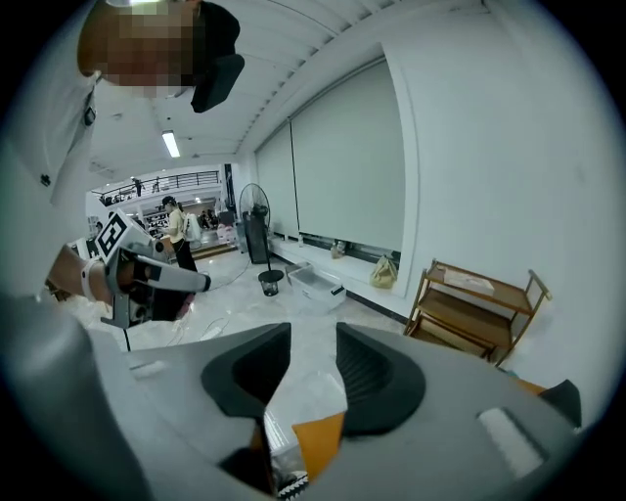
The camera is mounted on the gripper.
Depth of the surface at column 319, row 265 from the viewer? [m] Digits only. 1.93
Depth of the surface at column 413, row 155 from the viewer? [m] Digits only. 0.80
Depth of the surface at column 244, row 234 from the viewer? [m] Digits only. 3.58
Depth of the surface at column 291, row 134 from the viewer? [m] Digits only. 2.02
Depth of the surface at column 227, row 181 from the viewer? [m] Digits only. 4.95
